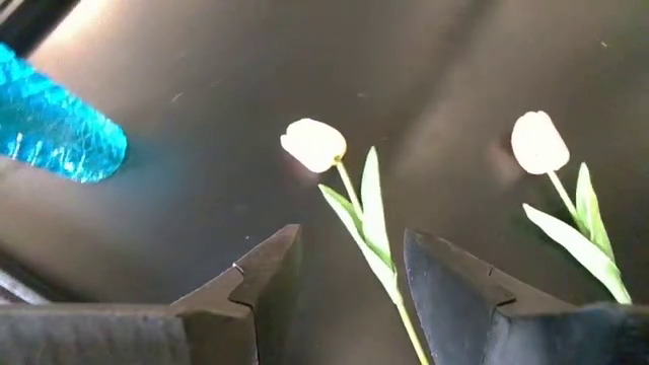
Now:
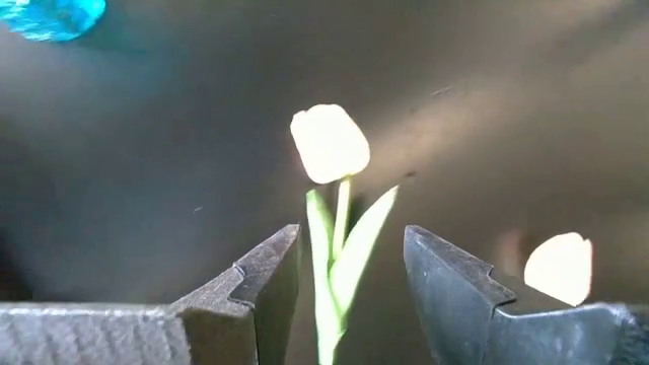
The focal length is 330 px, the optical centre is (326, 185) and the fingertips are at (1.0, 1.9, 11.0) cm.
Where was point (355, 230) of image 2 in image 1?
[363, 195]
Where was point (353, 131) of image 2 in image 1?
[325, 128]
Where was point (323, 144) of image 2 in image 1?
[310, 146]
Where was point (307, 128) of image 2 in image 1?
[294, 141]
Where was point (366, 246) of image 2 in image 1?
[379, 207]
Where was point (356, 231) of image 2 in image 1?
[364, 195]
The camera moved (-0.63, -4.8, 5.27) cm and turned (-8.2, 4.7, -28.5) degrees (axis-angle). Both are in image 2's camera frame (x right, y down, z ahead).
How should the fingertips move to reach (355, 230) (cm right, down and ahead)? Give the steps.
In image 1: (363, 195)
Lens distortion: small
With the camera's turn undone = (363, 195) rotated by (8.2, -4.7, 28.5) degrees = (339, 159)
Shift in y = 159 - 230 = -71 px
Pixels from centre = 159 - 185 = -26 px
Depth = (focal length * move down - pixels from centre * move ahead) / shift = (330 * (-4.8) - (-26) * 5.27) / (-71) = (-1584 - (-137.02)) / (-71) = -1446.98 / (-71) = 20.4 cm
Right of the camera = (x - centre x) * depth / focal length = (355 - 326) * 20.4 / 330 = 1.8 cm
Down from the camera = (y - centre y) * depth / focal length = (230 - 185) * 20.4 / 330 = 2.8 cm
From the fingertips = (right, down, depth) - fingertips = (1.8, 2.8, 20.4) - (1.0, 1.9, 11.0) = (0.8, 0.9, 9.4) cm
If I closed now, would that point be between the fingertips? no
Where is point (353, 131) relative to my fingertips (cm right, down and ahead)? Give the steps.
In image 1: (325, 128)
Lens distortion: small
With the camera's turn undone = (325, 128) rotated by (8.2, -4.7, 28.5) degrees = (339, 80)
Shift in y = 80 - 131 = -51 px
Pixels from centre = 80 - 185 = -105 px
Depth = (focal length * move down - pixels from centre * move ahead) / shift = (330 * (-4.8) - (-105) * 5.27) / (-51) = (-1584 - (-553.35)) / (-51) = -1030.65 / (-51) = 20.2 cm
Right of the camera = (x - centre x) * depth / focal length = (353 - 326) * 20.2 / 330 = 1.7 cm
Down from the camera = (y - centre y) * depth / focal length = (131 - 185) * 20.2 / 330 = -3.3 cm
From the fingertips = (right, down, depth) - fingertips = (1.7, -3.3, 20.2) - (1.0, 1.9, 11.0) = (0.7, -5.2, 9.2) cm
If I closed now, would that point be between the fingertips? no
